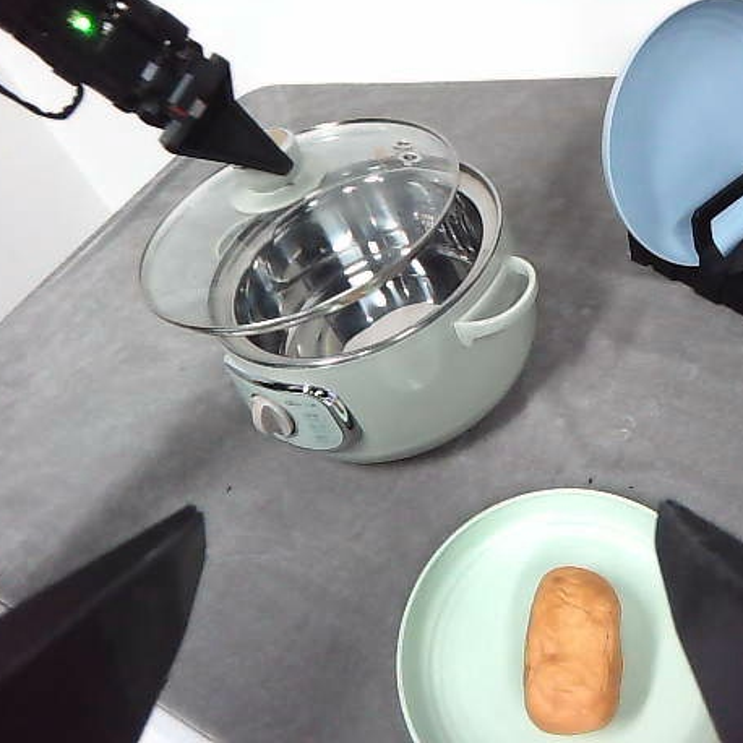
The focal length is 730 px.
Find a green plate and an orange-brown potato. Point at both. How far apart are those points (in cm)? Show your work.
Green plate: at (466, 620), depth ≈ 46.9 cm
Orange-brown potato: at (573, 654), depth ≈ 39.9 cm
Difference across the image ≈ 5.5 cm
Depth difference = 46.9 - 39.9 = 7.0 cm
Straight-line distance = sqrt(difference across the image^2 + depth difference^2) = sqrt(5.5^2 + 7.0^2) = 8.9 cm
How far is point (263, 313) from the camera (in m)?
0.60
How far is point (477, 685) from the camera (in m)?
0.44
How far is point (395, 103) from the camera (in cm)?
99.4
